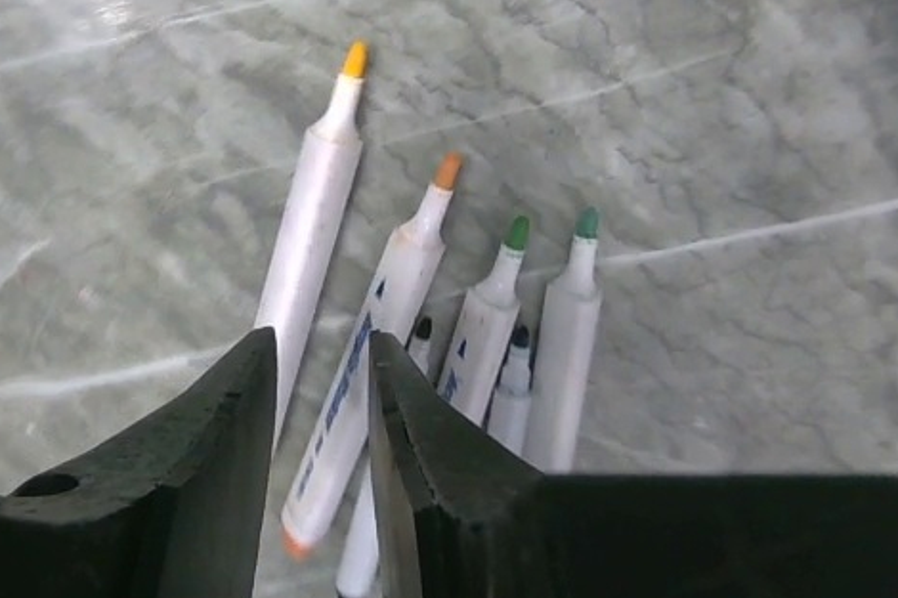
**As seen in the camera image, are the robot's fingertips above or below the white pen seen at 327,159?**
Below.

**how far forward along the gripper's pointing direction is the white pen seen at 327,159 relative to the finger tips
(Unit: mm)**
Approximately 40 millimeters.

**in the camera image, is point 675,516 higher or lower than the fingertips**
Lower.

